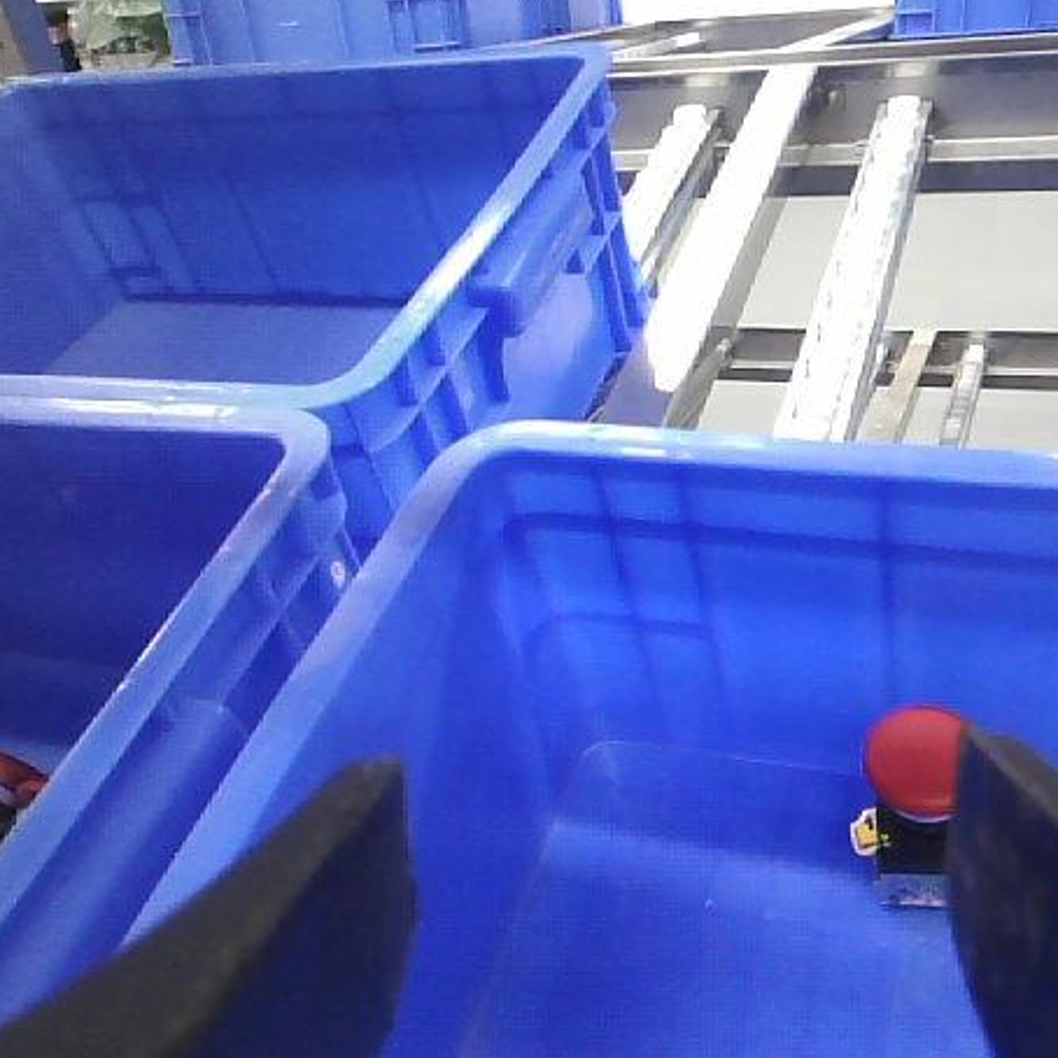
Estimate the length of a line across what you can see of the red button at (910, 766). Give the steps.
Physical size ≈ 3.2 cm
Endpoints: (905, 811), (918, 707)
Apparent size = √((918 - 905)² + (811 - 707)²) = 105 px
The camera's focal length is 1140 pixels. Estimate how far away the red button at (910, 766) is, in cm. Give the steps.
Distance from the camera = focal length × physical size / apparent size = 1140 × 3.2 / 105 = 34.7 cm
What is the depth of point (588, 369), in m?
0.606
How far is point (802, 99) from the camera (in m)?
0.865
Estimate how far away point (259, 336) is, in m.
0.743
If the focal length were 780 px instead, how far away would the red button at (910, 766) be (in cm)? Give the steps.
Distance from the camera = focal length × physical size / apparent size = 780 × 3.2 / 105 = 23.8 cm
